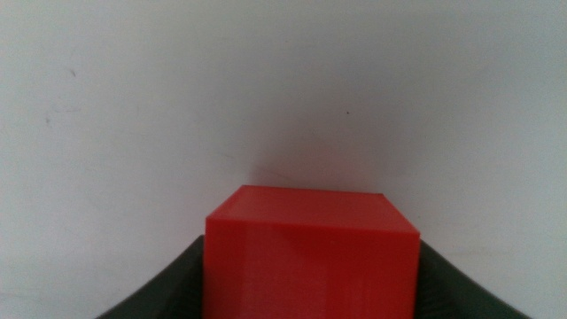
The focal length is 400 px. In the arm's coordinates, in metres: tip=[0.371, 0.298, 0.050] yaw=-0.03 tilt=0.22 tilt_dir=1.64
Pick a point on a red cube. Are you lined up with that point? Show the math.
Red cube: pixel (310, 258)
Going straight down, the gripper lands at: (302, 269)
Gap right in the image ≈ 0.001 m
Gap up in the image ≈ 0.013 m
Image right, in the arm's axes = (cos(yaw), sin(yaw)) = (cos(-0.03), sin(-0.03)) = (1.000, -0.030)
Image up, in the arm's axes = (-sin(yaw), cos(yaw)) = (0.030, 1.000)
Move = gap right × image right + gap up × image up = 0.001 × (1.000, -0.030) + 0.013 × (0.030, 1.000) = (0.001, 0.013) m
New position = tip + move = (0.371, 0.298) + (0.001, 0.013) = (0.372, 0.311) m
Length of the move = √(0.001² + 0.013²) = 0.013 m
Lined up (within 0.02 m)? 0.013 < 0.02, so yes
